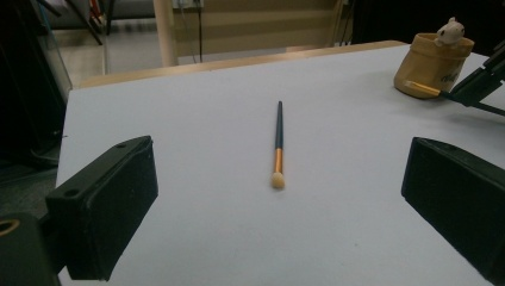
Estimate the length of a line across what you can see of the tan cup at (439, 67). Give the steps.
Actual size ~ 7.3 cm
Edge pixels: (409, 52), (457, 76)
Size in pixels = sqrt((457 - 409)**2 + (76 - 52)**2) = 54 px
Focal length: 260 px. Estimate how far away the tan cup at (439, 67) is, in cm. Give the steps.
Distance from the camera = focal length * actual size / size in pixels = 260 * 7.3 / 54 = 35.1 cm
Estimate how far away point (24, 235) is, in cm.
5.2
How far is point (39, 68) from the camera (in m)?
1.104
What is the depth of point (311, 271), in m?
0.163
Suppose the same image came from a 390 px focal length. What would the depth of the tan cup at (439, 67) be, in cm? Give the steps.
Distance from the camera = focal length * actual size / size in pixels = 390 * 7.3 / 54 = 52.7 cm
